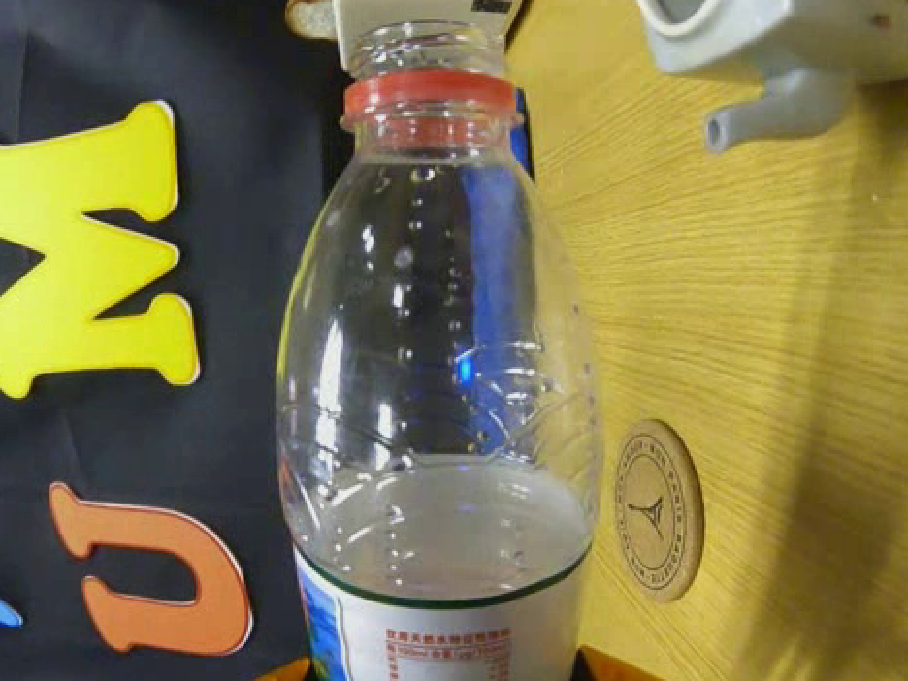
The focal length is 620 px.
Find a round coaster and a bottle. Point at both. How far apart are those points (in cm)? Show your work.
Round coaster: at (656, 497), depth ≈ 29.6 cm
Bottle: at (431, 371), depth ≈ 9.5 cm
Gap in the image plane ≈ 12.1 cm
Depth gap = 29.6 - 9.5 = 20.1 cm
Total distance = sqrt(gap in the image plane^2 + depth gap^2) = sqrt(12.1^2 + 20.1^2) = 23.5 cm
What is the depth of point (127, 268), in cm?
56.2
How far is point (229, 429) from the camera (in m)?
0.626
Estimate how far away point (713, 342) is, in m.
0.248
